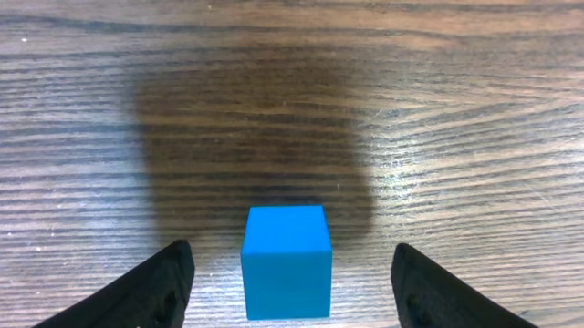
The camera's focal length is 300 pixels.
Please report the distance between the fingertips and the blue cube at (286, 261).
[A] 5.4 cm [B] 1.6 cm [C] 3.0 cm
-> B
